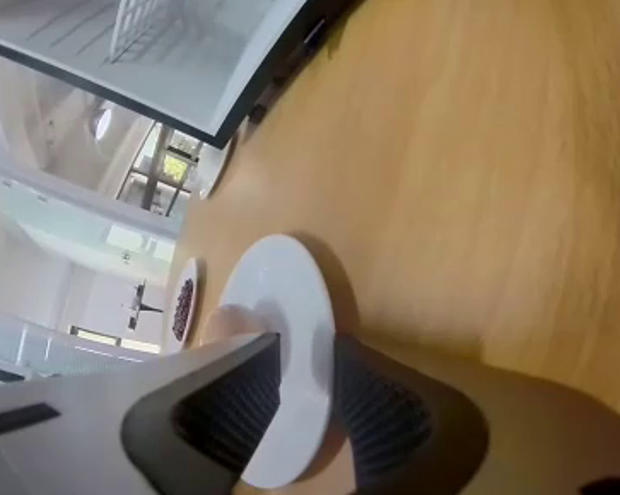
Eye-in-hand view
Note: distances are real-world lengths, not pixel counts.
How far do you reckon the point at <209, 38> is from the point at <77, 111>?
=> 198.2 in
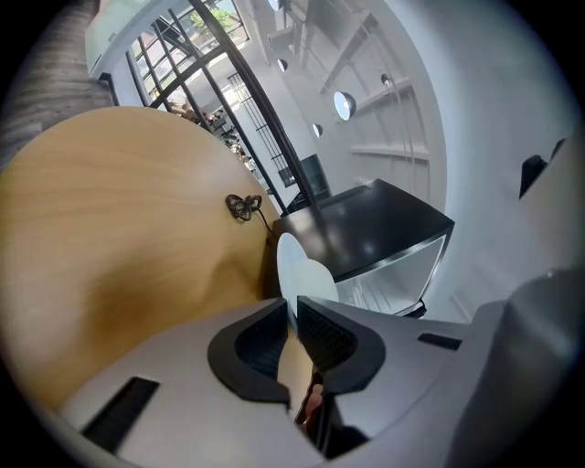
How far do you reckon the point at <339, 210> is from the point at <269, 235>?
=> 10.3 in
